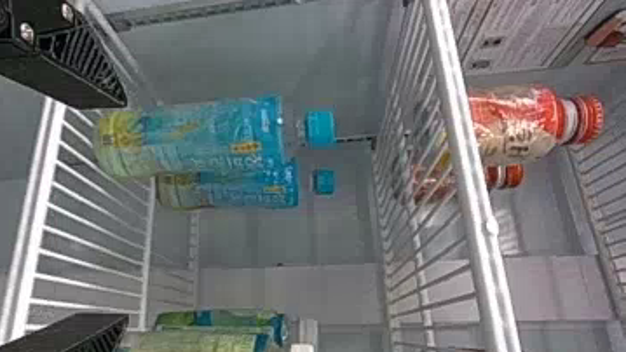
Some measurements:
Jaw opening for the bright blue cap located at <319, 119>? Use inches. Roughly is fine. roughly 1in
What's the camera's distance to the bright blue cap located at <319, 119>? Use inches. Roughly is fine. roughly 12in
